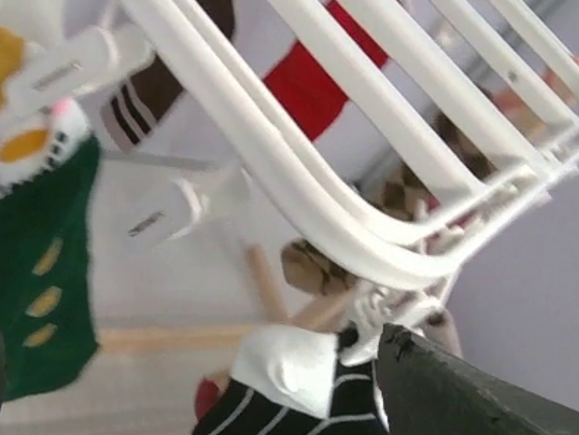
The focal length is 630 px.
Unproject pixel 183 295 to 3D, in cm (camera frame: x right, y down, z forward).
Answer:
(-13.0, 9.5, 75.3)

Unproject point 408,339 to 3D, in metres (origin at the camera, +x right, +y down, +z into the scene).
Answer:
(0.024, 0.025, 0.132)

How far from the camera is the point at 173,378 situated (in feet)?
2.19

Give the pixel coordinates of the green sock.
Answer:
[16,279]

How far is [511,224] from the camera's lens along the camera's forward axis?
967 millimetres

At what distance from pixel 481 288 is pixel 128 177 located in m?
0.55

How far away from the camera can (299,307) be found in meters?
0.86

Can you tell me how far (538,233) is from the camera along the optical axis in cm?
93.6

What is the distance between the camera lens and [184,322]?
28.63 inches

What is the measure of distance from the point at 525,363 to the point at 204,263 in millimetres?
480

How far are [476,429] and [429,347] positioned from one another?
27 mm

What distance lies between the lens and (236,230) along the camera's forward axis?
0.88 metres

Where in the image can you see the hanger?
(336, 159)

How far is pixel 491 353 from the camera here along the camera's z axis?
0.97 m

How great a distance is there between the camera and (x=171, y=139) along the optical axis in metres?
0.88
